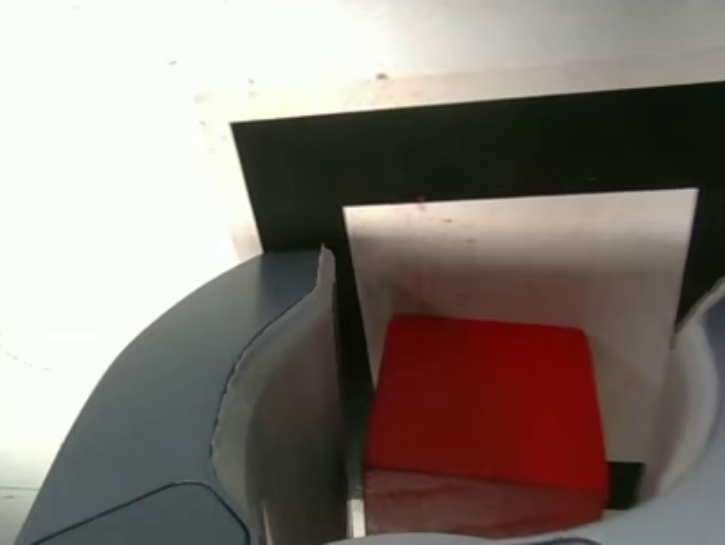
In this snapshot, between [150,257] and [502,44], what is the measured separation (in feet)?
0.27

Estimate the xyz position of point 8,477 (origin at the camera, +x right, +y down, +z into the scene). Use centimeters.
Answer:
(-10.7, 6.2, 20.3)

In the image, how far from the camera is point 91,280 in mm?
154

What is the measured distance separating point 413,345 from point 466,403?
0.02 m

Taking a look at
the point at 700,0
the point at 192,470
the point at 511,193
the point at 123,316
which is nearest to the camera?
the point at 192,470

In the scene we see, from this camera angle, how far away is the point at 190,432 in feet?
0.26

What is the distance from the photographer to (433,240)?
136 millimetres

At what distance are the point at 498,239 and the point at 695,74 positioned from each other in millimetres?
41

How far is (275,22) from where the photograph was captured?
116mm

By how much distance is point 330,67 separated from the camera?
0.391 feet

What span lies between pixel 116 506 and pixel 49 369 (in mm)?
115

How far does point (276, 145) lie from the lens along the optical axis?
128 millimetres

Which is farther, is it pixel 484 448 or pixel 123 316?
pixel 123 316

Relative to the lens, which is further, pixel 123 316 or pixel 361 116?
pixel 123 316

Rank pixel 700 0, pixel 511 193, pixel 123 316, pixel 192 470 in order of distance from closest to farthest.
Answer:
pixel 192 470
pixel 700 0
pixel 511 193
pixel 123 316

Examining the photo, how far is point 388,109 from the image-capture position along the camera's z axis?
0.12m

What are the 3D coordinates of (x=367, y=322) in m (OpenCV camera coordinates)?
(0.001, 0.011, 0.149)

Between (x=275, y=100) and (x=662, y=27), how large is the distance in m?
0.06

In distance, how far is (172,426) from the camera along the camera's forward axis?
80mm

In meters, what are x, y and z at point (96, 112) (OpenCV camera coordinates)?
(-0.049, -0.029, 0.129)

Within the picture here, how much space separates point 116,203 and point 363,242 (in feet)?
0.17

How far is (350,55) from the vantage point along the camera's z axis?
0.385 ft

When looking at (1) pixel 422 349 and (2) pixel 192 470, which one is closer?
(2) pixel 192 470
